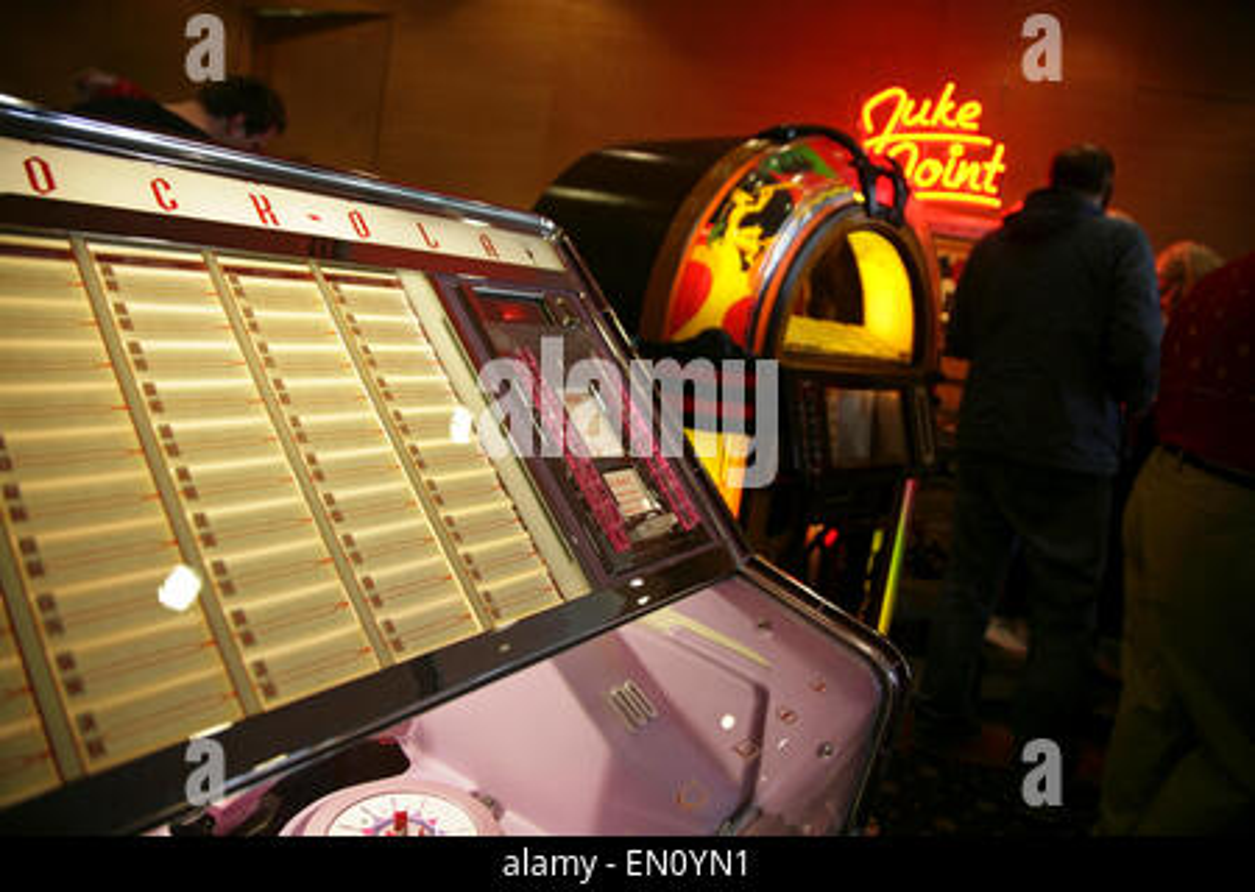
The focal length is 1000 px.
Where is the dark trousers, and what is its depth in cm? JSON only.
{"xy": [1050, 589], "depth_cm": 293.3}
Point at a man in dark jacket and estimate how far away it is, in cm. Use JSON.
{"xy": [1038, 441], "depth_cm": 289.8}
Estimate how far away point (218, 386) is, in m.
1.21
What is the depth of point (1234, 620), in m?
2.05
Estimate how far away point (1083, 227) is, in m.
2.87
